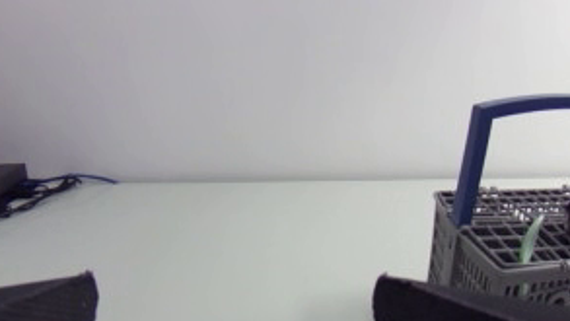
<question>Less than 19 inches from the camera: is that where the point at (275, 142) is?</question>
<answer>no</answer>
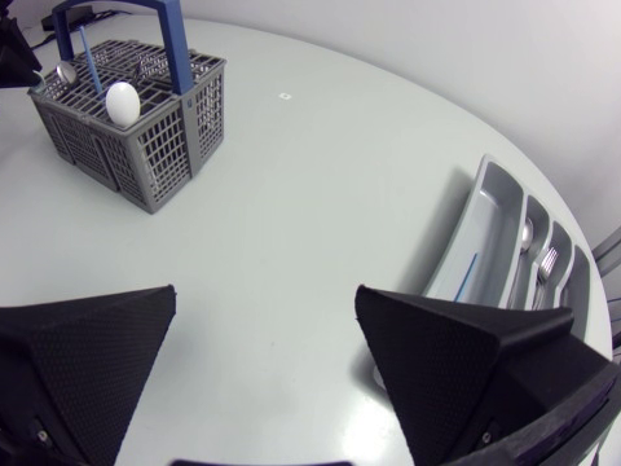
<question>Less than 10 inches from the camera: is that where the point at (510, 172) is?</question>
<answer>no</answer>
